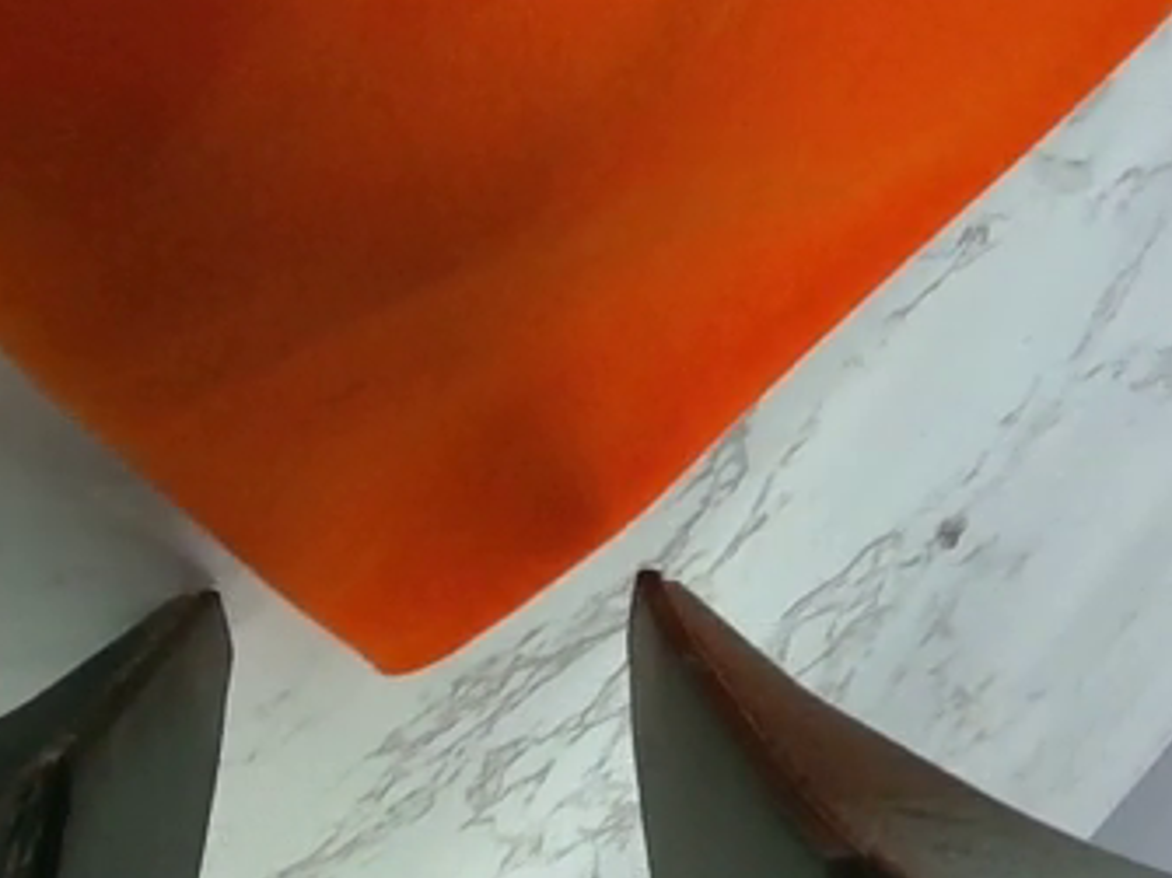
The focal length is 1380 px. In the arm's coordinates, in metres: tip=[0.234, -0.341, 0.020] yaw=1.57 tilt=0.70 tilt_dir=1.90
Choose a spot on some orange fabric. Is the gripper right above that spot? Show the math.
Orange fabric: at (407, 47)
Going straight down, the gripper lands at: (349, 575)
Gap right in the picture ≈ 0.008 m
Gap up in the picture ≈ 0.061 m
Picture right, in the arm's axes = (cos(yaw), sin(yaw)) = (cos(1.57), sin(1.57)) = (0.001, 1.000)
Picture up, in the arm's axes = (-sin(yaw), cos(yaw)) = (-1.000, 0.001)
Move = gap right × picture right + gap up × picture up = 0.008 × (0.001, 1.000) + 0.061 × (-1.000, 0.001) = (-0.061, 0.008) m
Target = tip + move = (0.234, -0.341) + (-0.061, 0.008) = (0.173, -0.333) m
Distance to move = √((-0.061)² + 0.008²) = 0.062 m
Lined up (within 0.02 m)? 0.062 ≥ 0.02, so no
